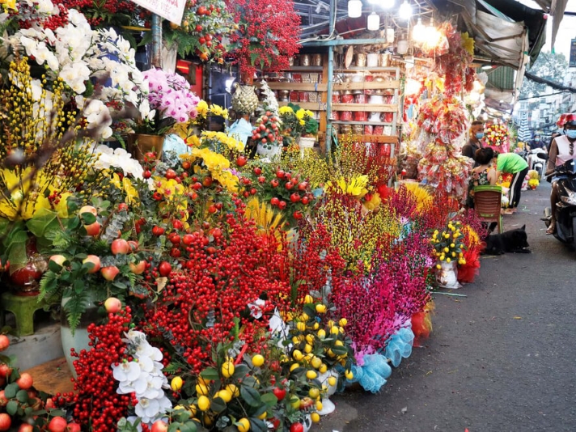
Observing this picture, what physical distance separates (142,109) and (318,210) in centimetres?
182

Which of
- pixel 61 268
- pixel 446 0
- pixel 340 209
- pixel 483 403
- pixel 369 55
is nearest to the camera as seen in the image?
pixel 61 268

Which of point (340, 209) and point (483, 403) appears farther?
point (340, 209)

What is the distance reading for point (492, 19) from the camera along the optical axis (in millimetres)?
8154

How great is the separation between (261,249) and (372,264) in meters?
1.26

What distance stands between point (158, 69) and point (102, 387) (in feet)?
7.68

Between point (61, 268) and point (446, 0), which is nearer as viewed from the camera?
point (61, 268)

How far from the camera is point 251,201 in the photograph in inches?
151

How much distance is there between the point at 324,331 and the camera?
9.86 feet

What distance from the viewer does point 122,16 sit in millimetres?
4558

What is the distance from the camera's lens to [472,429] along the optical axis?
2919 mm

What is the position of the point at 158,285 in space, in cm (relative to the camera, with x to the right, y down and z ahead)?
(-62, 34, 240)

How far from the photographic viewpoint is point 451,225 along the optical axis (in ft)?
19.5

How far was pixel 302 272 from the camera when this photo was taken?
3.20m

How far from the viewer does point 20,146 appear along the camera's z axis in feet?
8.02

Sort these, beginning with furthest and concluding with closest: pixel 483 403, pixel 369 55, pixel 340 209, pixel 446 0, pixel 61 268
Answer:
pixel 369 55 → pixel 446 0 → pixel 340 209 → pixel 483 403 → pixel 61 268

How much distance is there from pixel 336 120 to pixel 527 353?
854 cm

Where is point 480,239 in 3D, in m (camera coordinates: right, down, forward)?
(2.69, 0.33, 6.90)

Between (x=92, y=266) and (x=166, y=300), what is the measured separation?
1.29ft

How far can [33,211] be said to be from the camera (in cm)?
233

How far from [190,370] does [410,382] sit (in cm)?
180

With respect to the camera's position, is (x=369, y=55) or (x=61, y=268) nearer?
(x=61, y=268)

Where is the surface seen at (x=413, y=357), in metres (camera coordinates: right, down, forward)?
(0.99, 1.12, 3.89)
